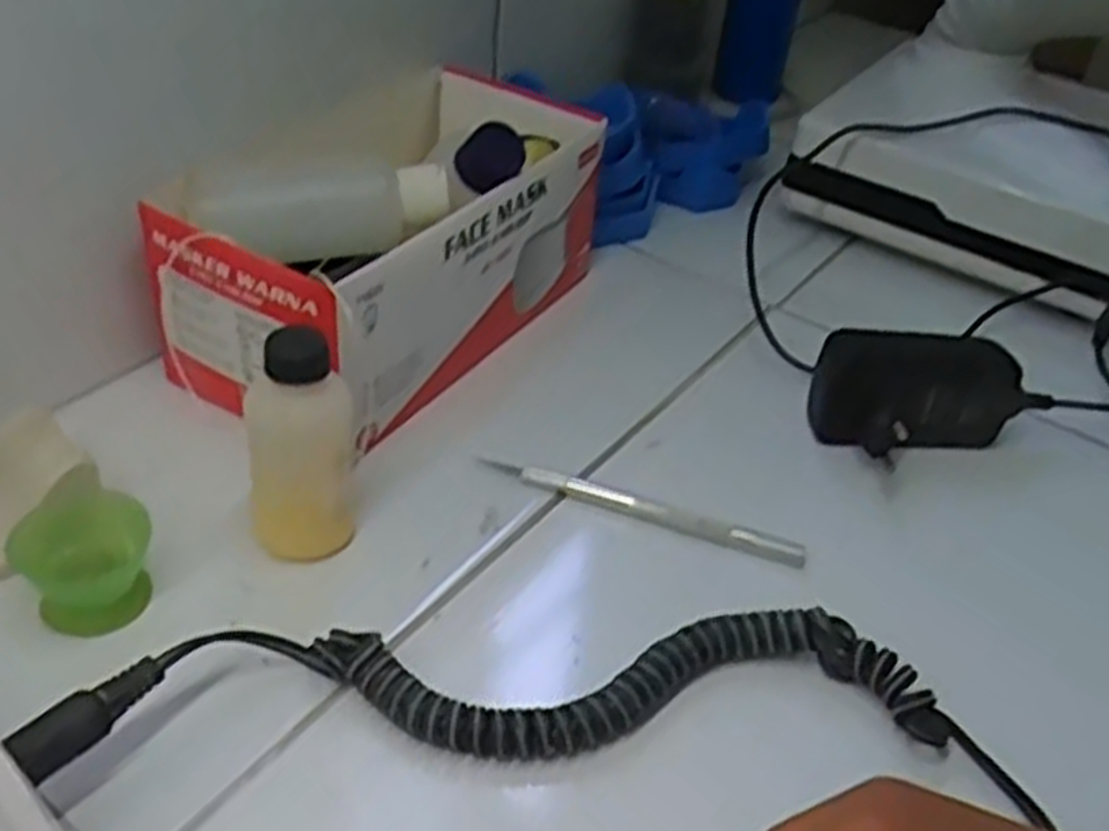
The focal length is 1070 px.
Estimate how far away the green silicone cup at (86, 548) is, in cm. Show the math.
Edge pixels: (82, 463), (82, 636)
True span across the line of sight: about 5.9 cm
Span in the image = 636 - 463 = 173 px
Depth = focal length * true span / span in the image = 1070 * 5.9 / 173 = 36.5 cm
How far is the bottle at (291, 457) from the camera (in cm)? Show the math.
Edge pixels: (297, 323), (300, 561)
True span across the line of sight: about 8.3 cm
Span in the image = sqrt((300 - 297)^2 + (561 - 323)^2) = 238 px
Depth = focal length * true span / span in the image = 1070 * 8.3 / 238 = 37.3 cm
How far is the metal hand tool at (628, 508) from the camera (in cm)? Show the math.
Edge pixels: (477, 459), (806, 559)
True span across the line of sight: about 13.8 cm
Span in the image = sqrt((806 - 477)^2 + (559 - 459)^2) = 344 px
Depth = focal length * true span / span in the image = 1070 * 13.8 / 344 = 42.9 cm
